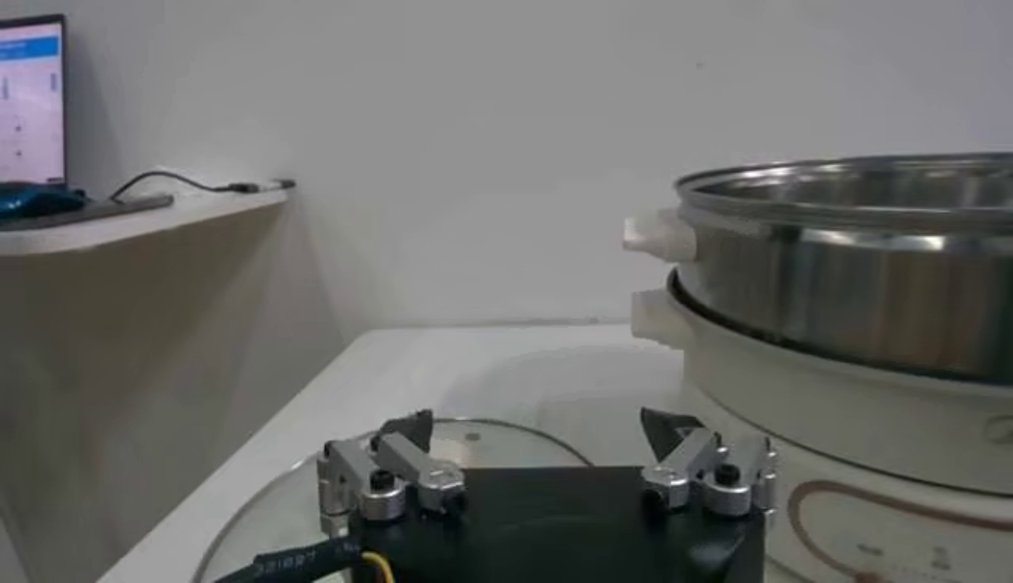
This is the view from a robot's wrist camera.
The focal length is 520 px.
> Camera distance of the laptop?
Seen from the camera, the laptop lies at a depth of 725mm.
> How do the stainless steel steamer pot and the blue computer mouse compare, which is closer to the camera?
The stainless steel steamer pot and the blue computer mouse differ in depth, and the closer of them is the stainless steel steamer pot.
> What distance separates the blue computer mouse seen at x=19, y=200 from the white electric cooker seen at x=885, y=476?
The segment joining the blue computer mouse seen at x=19, y=200 and the white electric cooker seen at x=885, y=476 has a length of 729mm.
